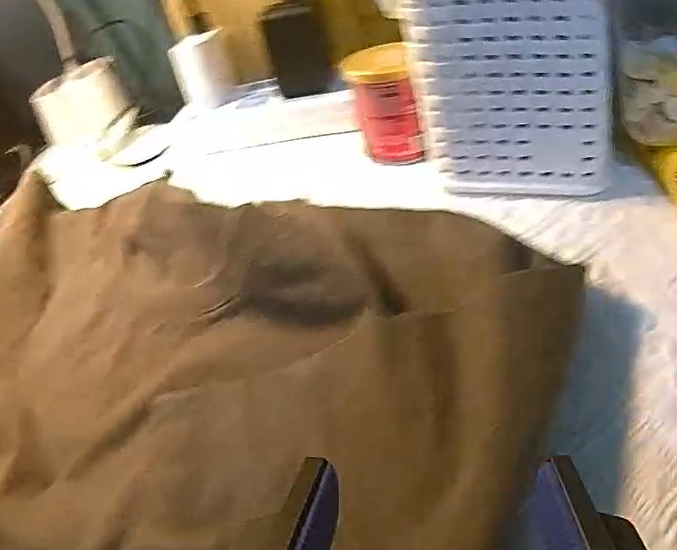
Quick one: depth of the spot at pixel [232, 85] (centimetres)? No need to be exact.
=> 42 cm.
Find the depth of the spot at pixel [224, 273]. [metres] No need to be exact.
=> 0.26 m.
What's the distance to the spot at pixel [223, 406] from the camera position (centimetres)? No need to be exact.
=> 22 cm.
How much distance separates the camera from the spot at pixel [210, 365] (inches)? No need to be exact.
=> 9 in.
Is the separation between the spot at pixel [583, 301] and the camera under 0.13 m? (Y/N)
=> N.
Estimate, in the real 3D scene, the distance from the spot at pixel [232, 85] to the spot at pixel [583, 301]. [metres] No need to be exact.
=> 0.33 m.
